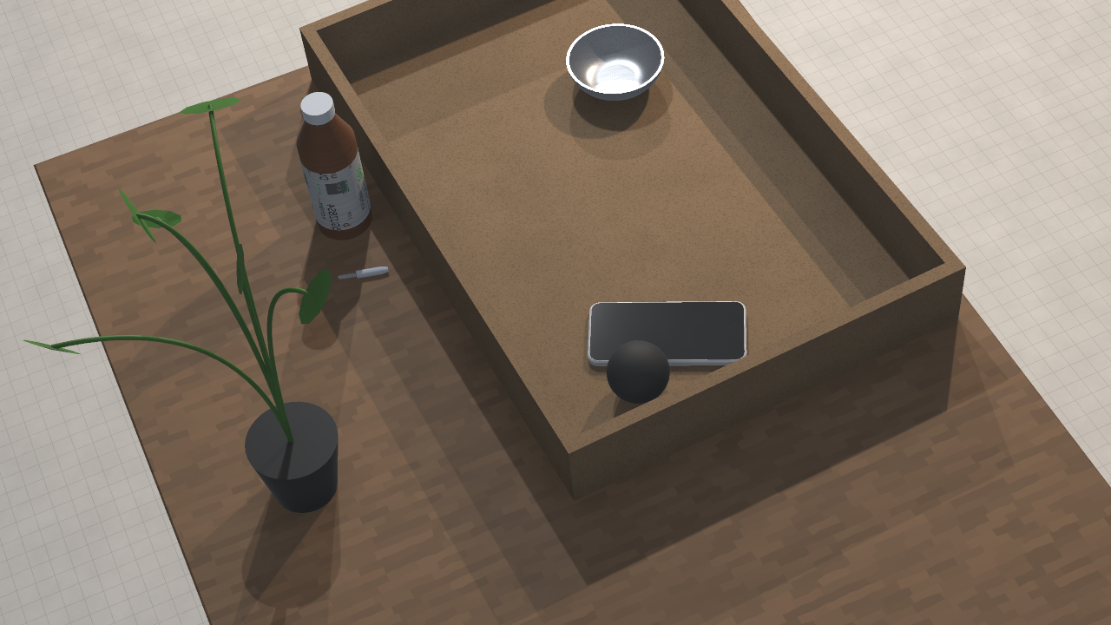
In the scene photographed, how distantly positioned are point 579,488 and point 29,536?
3.731ft

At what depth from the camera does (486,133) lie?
6.453ft

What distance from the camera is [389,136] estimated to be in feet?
6.47

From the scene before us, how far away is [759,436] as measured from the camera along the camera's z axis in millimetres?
1721

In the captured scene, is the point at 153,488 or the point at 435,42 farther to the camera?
the point at 153,488

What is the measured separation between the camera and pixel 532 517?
168.6cm

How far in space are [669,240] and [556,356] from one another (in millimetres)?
172

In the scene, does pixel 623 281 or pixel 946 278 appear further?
pixel 623 281

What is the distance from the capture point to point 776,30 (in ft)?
9.94

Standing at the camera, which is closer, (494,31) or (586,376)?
(586,376)

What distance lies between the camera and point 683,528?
1.67 metres

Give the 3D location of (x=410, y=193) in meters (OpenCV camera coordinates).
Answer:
(-0.136, -0.113, 1.828)

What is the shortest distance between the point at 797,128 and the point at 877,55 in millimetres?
1120

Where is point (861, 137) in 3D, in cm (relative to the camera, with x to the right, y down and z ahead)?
(45.5, -26.0, 288.1)

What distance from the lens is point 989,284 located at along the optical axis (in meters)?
2.70

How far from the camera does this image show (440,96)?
6.571 feet

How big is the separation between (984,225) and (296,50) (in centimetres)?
111.2
